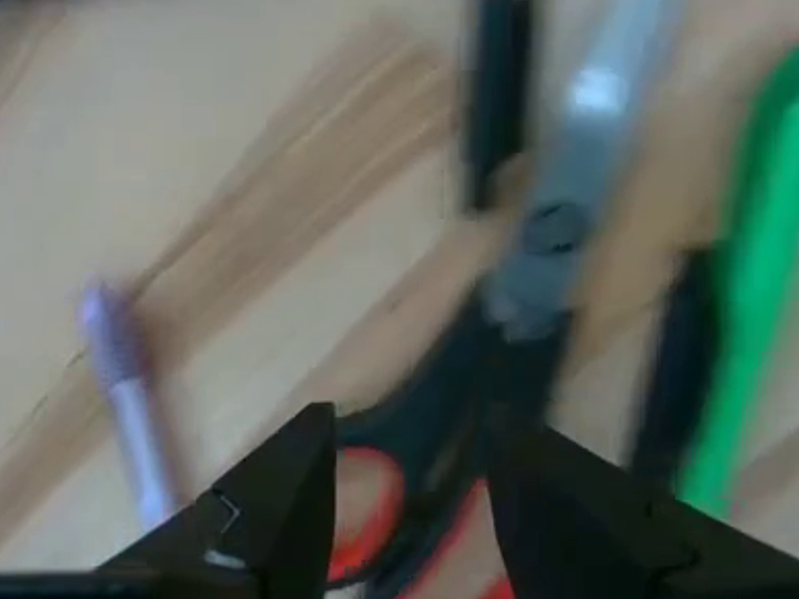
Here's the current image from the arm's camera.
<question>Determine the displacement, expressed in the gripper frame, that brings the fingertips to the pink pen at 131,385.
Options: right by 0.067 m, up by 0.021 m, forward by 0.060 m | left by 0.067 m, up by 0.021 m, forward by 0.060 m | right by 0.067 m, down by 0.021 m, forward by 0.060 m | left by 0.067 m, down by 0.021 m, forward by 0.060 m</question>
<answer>left by 0.067 m, down by 0.021 m, forward by 0.060 m</answer>
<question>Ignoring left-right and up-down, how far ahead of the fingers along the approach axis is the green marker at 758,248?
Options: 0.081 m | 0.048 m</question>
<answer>0.048 m</answer>
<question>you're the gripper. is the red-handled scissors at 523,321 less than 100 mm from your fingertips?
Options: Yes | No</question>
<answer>Yes</answer>
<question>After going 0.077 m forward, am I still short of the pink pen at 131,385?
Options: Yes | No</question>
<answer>No</answer>
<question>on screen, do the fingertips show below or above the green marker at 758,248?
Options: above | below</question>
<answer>below</answer>
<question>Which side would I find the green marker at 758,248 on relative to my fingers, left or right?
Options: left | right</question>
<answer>right</answer>
